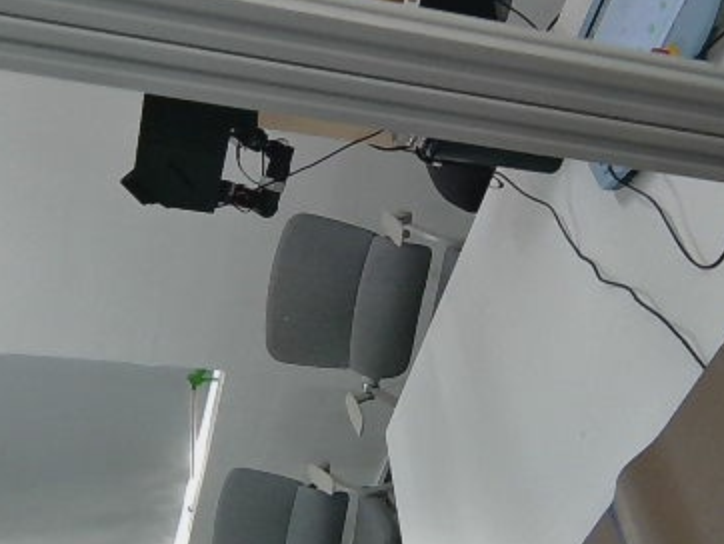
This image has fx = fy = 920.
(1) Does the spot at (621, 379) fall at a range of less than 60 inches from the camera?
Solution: Yes.
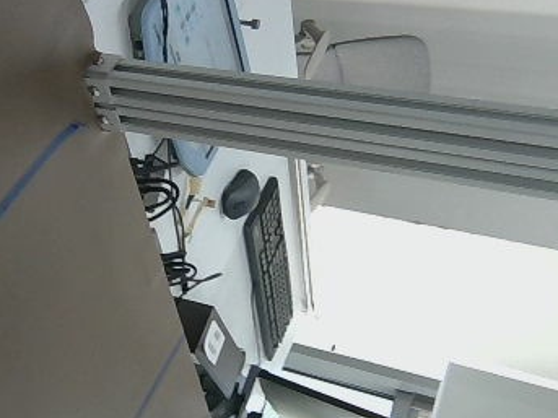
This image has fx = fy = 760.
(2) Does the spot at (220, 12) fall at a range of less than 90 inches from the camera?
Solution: Yes.
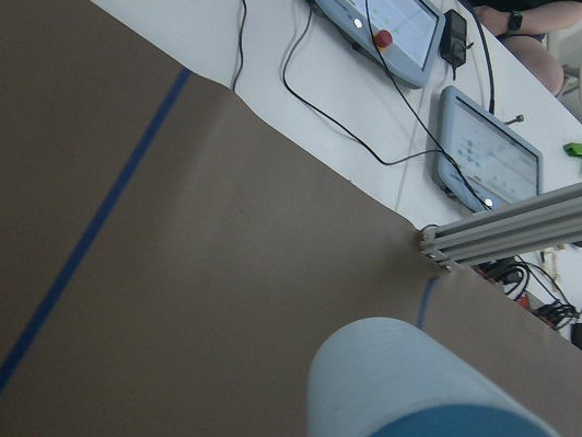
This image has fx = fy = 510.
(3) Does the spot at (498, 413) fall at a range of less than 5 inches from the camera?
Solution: No.
